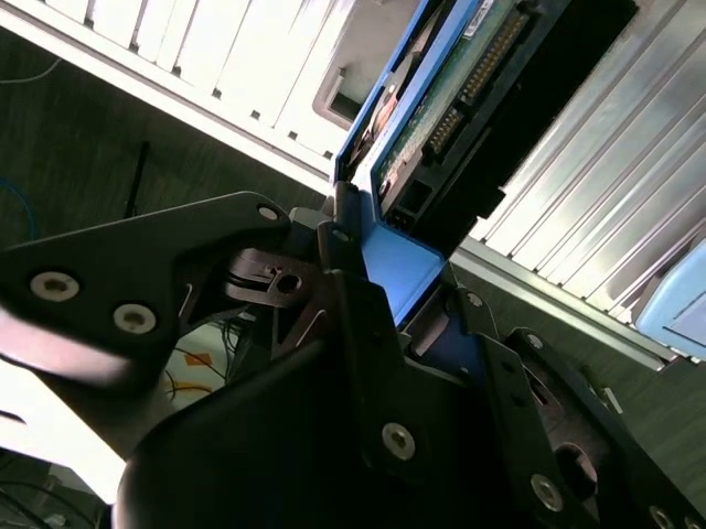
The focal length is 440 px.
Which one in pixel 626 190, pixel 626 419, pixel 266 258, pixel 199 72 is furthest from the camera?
pixel 626 419

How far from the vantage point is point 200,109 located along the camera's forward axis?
0.423 metres

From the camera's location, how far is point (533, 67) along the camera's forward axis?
0.108m

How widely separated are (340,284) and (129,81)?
0.407 meters

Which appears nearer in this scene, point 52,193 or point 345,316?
point 345,316

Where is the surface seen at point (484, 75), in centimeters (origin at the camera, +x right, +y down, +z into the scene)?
(3.5, -4.9, 11.4)

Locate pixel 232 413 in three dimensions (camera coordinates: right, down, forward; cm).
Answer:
(-1.8, 2.3, 6.5)

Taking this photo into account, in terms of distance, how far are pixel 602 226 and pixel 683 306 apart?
13.3 centimetres

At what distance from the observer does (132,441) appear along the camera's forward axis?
0.064 m

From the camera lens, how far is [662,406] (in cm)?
184.2

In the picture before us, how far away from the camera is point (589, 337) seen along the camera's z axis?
164.3 cm

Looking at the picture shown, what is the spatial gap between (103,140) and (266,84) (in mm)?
1078

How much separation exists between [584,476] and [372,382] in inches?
2.55

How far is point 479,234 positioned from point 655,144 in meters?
0.194

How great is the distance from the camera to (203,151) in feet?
4.161

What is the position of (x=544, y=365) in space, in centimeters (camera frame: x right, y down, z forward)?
(5.1, 2.7, 11.5)

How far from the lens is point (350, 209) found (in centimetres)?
14.4

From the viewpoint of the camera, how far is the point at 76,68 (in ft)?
3.789

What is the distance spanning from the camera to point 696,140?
1.431ft

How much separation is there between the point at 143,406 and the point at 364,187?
110 millimetres

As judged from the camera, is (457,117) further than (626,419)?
No

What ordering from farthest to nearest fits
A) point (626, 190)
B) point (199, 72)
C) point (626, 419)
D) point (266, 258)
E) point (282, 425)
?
point (626, 419) > point (626, 190) > point (199, 72) > point (266, 258) > point (282, 425)

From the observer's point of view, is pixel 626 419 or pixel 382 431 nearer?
pixel 382 431
